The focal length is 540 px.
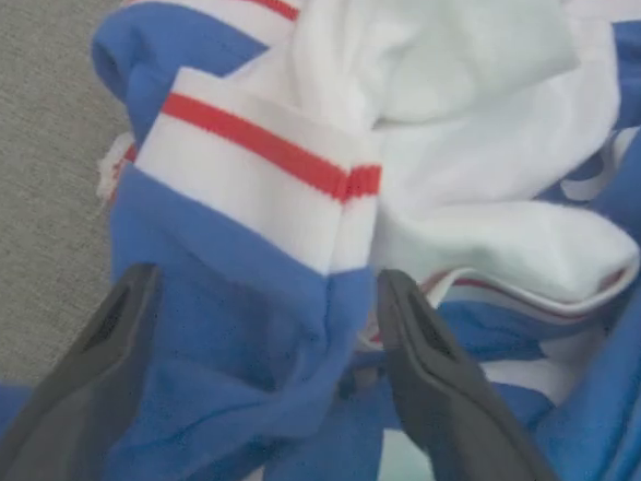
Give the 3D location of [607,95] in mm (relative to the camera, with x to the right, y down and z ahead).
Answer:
(70, -36, 142)

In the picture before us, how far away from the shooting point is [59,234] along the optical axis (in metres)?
0.141

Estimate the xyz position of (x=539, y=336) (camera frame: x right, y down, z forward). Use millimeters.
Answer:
(49, 22, 130)

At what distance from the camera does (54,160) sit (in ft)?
0.488

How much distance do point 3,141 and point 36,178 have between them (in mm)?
18

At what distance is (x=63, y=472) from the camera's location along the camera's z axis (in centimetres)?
6.4

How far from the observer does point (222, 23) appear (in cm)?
12.7

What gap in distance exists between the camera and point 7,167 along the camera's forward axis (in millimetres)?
146

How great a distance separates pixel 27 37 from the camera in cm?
16.3

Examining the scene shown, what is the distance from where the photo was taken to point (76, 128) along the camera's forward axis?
0.153 m

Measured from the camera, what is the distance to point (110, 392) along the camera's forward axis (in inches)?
3.09

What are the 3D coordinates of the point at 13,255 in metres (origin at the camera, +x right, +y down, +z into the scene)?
(-0.084, 0.004, 0.137)

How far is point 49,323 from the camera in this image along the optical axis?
132mm
